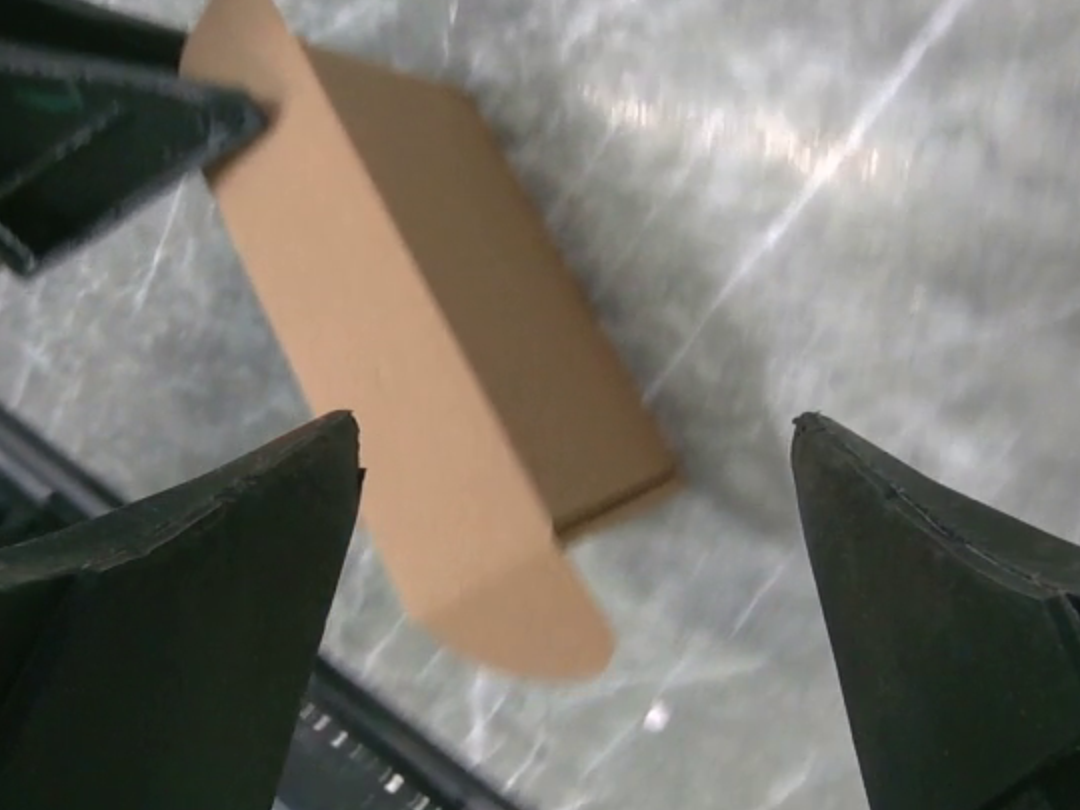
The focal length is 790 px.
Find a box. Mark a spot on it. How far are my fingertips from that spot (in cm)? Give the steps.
Where the fingertips would meet: pixel (574, 433), depth ≈ 14.9 cm
Box: pixel (425, 309), depth ≈ 21.9 cm
Ahead = object depth - fingertip depth = 21.9 - 14.9 = 7.0 cm
Right of the fingertips ≈ -4.4 cm
Down from the fingertips ≈ -2.6 cm
Distance = sqrt(ahead^2 + right^2 + down^2) = sqrt(7.0^2 + (-4.4)^2 + (-2.6)^2) = 8.7 cm
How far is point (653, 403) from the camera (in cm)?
29.0
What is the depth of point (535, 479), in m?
0.208
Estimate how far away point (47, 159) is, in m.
0.226
